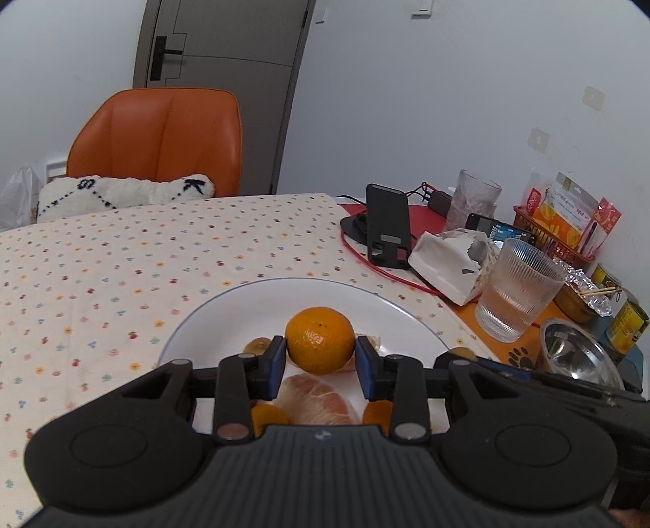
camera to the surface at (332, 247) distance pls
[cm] 38.4 centimetres
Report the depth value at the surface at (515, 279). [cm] 27.5 centimetres
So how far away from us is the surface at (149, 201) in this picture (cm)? 55.2 centimetres
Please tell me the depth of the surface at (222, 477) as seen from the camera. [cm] 4.4 centimetres
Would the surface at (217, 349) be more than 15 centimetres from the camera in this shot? yes
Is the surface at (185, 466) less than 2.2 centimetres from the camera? no
